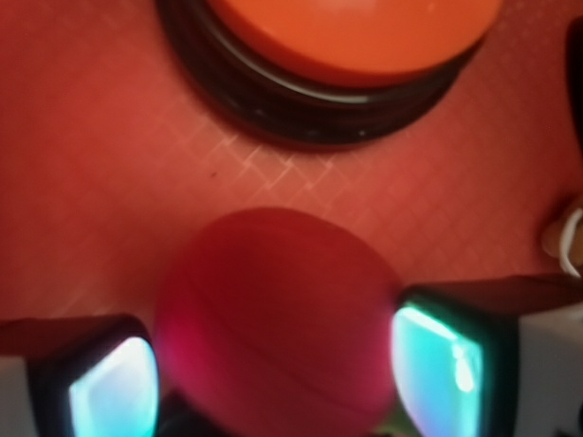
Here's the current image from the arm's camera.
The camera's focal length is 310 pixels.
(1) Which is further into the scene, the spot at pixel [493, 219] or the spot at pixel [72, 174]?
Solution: spot at pixel [493, 219]
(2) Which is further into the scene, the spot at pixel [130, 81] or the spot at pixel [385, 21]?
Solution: spot at pixel [130, 81]
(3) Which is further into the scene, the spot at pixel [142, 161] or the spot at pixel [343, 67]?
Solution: spot at pixel [142, 161]
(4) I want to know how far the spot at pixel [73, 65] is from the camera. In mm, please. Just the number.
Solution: 78
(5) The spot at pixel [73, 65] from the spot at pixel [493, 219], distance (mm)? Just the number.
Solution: 137
